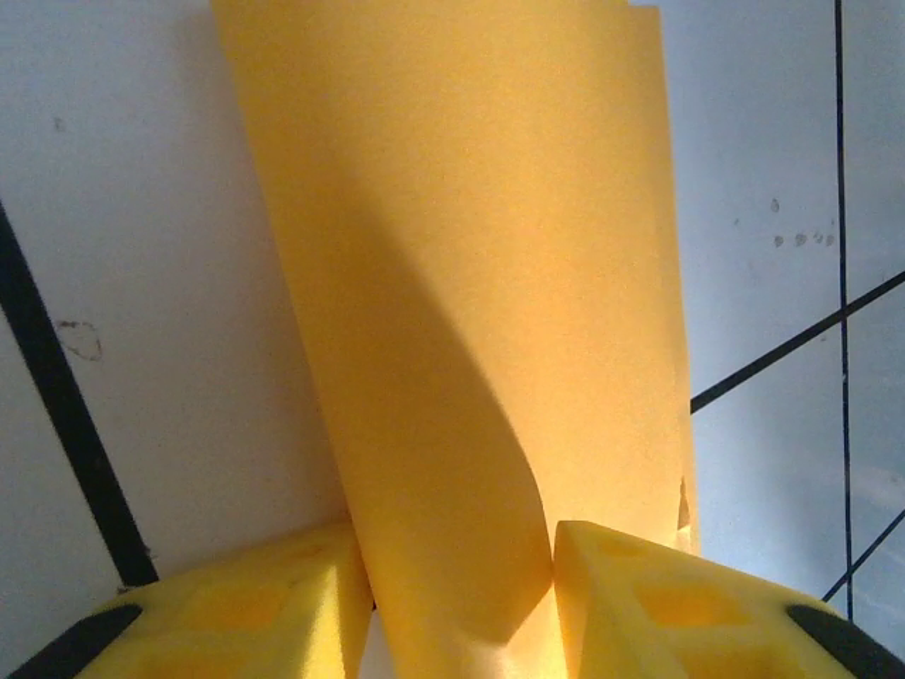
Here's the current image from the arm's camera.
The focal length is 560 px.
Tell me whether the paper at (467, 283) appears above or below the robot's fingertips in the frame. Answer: Above.
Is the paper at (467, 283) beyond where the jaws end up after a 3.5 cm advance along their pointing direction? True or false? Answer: False.
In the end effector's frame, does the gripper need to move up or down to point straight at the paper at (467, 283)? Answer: Up.
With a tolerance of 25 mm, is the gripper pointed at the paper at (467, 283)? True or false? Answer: False.
